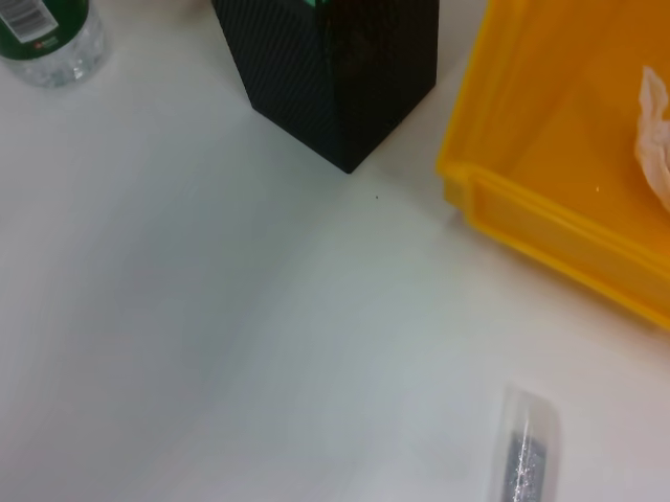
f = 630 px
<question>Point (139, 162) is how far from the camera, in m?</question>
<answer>approximately 0.336 metres</answer>
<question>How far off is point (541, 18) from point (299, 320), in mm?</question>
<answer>approximately 158 millimetres</answer>
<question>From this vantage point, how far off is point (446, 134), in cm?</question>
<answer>approximately 23.6 centimetres</answer>
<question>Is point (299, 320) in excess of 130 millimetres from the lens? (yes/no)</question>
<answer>yes</answer>
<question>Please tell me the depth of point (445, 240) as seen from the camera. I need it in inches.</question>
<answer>approximately 11.7 inches</answer>
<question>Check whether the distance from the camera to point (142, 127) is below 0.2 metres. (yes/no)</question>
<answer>no</answer>
